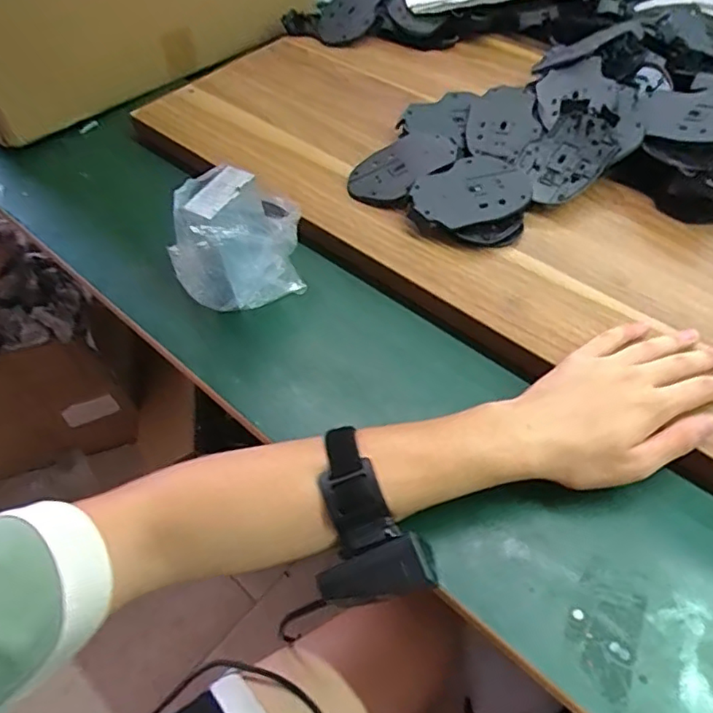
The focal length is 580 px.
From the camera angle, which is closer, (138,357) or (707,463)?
(707,463)

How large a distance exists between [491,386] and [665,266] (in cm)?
19.6

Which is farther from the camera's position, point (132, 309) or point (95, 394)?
point (95, 394)

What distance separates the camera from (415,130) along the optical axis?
1.965 feet

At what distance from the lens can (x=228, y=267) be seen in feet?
1.533

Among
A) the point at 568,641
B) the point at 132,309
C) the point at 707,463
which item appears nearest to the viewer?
the point at 568,641

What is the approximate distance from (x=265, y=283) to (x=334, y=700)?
1.164 feet

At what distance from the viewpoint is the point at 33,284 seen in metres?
0.934

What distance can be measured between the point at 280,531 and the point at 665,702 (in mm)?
242

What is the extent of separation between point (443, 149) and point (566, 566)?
1.320 ft

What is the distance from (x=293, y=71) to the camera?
27.57 inches

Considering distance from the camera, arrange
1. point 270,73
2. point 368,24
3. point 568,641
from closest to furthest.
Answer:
point 568,641, point 270,73, point 368,24

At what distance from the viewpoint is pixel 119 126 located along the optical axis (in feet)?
2.219

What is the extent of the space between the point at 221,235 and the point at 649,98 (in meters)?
0.464

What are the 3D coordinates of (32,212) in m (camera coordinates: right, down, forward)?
(-0.344, -0.153, 0.613)

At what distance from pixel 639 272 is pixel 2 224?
0.898 metres

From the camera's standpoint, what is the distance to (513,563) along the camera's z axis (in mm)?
380

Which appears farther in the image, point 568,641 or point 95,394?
point 95,394

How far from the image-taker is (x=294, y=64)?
70.5 centimetres

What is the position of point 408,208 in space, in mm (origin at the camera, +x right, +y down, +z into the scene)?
(48, -136, 531)

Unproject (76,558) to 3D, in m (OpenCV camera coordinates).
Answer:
(-0.157, 0.113, 0.323)

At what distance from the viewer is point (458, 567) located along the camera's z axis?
383mm

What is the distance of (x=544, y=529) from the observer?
39.0cm
